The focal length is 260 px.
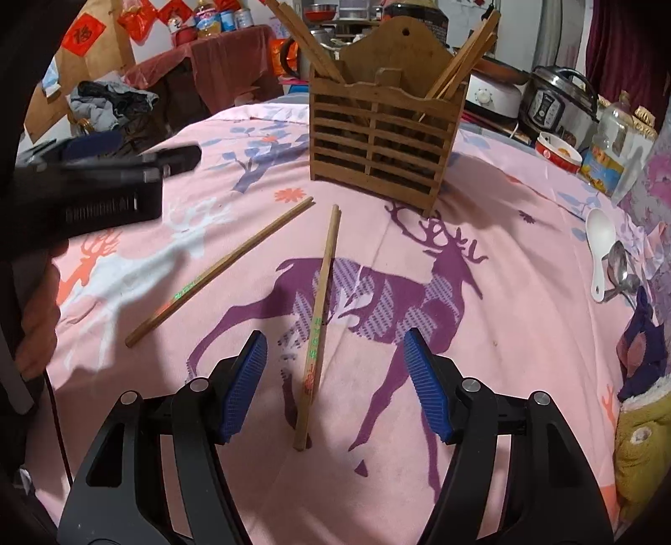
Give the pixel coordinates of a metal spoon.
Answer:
(620,268)

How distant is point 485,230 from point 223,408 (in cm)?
25.7

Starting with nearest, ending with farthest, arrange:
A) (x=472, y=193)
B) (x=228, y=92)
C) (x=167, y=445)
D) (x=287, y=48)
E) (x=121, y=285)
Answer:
(x=167, y=445), (x=121, y=285), (x=472, y=193), (x=287, y=48), (x=228, y=92)

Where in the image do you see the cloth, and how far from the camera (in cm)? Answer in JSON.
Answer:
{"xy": [503, 318], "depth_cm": 16.2}

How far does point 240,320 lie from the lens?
162 mm

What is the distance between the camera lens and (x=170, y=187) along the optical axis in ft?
0.89

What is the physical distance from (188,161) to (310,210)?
0.443 ft

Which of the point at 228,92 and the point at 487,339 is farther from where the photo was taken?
the point at 228,92

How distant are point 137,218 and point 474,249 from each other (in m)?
0.24

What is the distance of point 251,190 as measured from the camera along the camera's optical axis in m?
0.26

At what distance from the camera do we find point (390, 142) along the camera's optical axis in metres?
0.22

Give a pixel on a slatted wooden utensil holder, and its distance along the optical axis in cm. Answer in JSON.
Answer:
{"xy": [379, 125], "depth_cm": 20.9}

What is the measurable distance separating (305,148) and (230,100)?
65.23 inches

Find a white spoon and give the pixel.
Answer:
(599,247)

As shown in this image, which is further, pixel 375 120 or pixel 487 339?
pixel 375 120

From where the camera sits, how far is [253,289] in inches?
7.07

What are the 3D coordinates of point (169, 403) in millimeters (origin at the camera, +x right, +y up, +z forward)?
(-54, -44, 62)

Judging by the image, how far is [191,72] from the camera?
3.452 feet

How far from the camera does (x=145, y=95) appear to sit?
1030mm

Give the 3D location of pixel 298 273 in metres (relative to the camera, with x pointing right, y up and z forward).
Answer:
(-0.028, -0.004, 0.191)

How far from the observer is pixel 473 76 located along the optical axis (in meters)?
0.50
